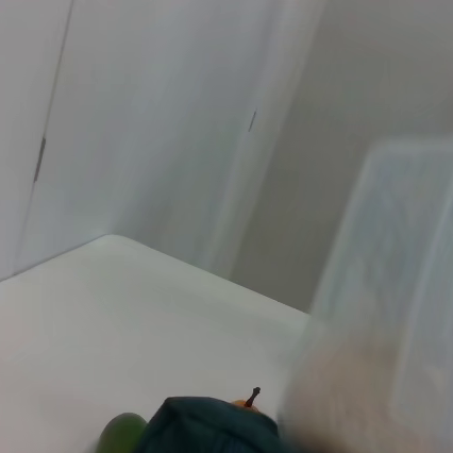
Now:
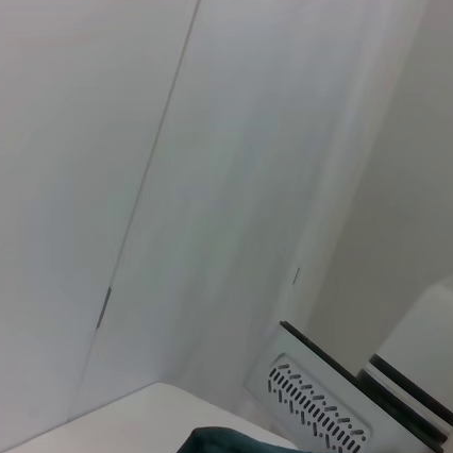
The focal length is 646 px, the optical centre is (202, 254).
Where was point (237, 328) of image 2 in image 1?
[191, 177]
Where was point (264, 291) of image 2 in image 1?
[218, 139]
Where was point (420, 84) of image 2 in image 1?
out of view
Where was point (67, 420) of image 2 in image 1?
[13, 274]
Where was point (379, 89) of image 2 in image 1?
out of view
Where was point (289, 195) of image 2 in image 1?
[242, 33]
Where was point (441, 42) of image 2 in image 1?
out of view
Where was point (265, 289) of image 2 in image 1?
[219, 137]
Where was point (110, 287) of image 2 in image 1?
[44, 137]
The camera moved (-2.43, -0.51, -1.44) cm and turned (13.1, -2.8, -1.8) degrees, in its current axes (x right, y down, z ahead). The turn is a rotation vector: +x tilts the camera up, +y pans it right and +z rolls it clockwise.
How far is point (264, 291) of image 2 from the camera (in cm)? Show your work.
Match in image 1: (218, 139)
Lens distortion: small
With the camera's turn undone = (218, 139) rotated by (-13.1, 2.8, 1.8) degrees = (251, 289)
Shift in x = 251 - 264 = -13 px
Pixels from centre = 251 - 202 = 49 px
Depth = (focal length * move right - pixels from centre * move ahead) / shift = (646 * (-2.43) - 49 * (-1.44)) / (-13) = (-1569.78 - (-70.56)) / (-13) = -1499.22 / (-13) = 115.3 cm
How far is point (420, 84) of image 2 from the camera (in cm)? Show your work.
Match in image 1: out of view, so can't triangulate
Depth by eye ≈ 158.8 cm
